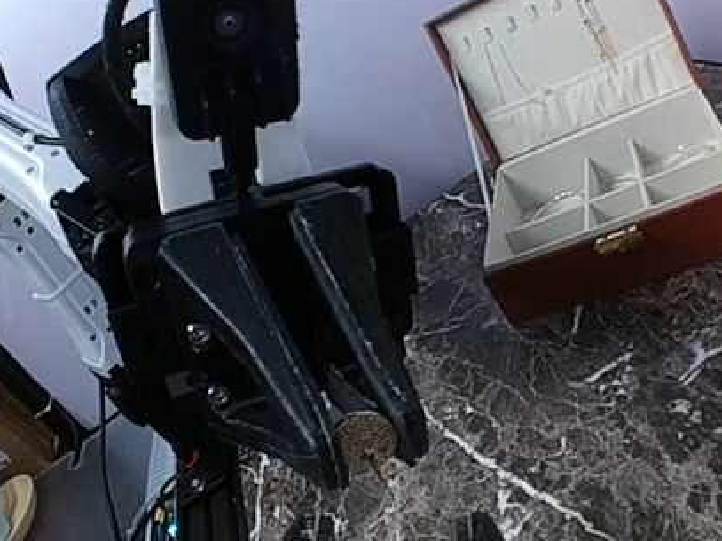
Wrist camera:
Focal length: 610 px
front-most of the point at (596, 116), the point at (680, 337): The point at (680, 337)
estimated depth of the point at (66, 38): 65 cm
the point at (222, 497) depth (from camera): 55 cm
farther from camera (the point at (96, 508) vs the point at (270, 286)): The point at (96, 508)
